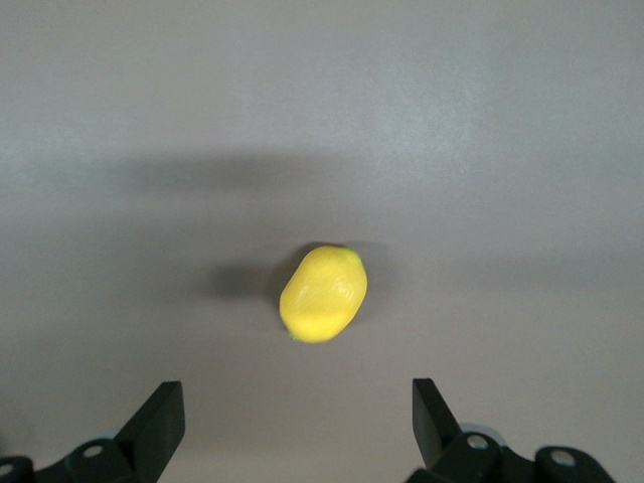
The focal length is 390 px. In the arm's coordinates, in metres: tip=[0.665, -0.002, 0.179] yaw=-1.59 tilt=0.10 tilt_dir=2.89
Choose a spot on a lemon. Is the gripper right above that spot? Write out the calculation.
Lemon: at (323, 296)
Where the gripper would land: (312, 287)
Error right in the picture ≈ 0.008 m
Error up in the picture ≈ -0.007 m
Picture right, in the arm's axes = (cos(yaw), sin(yaw)) = (cos(-1.59), sin(-1.59)) = (-0.019, -1.000)
Picture up, in the arm's axes = (-sin(yaw), cos(yaw)) = (1.000, -0.019)
Move = error right × picture right + error up × picture up = 0.008 × (-0.019, -1.000) + (-0.007) × (1.000, -0.019) = (-0.007, -0.008) m
New position = tip + move = (0.665, -0.002) + (-0.007, -0.008) = (0.658, -0.010) m
Distance to move = √((-0.007)² + (-0.008)²) = 0.011 m
Lined up (within 0.02 m)? 0.011 < 0.02, so yes
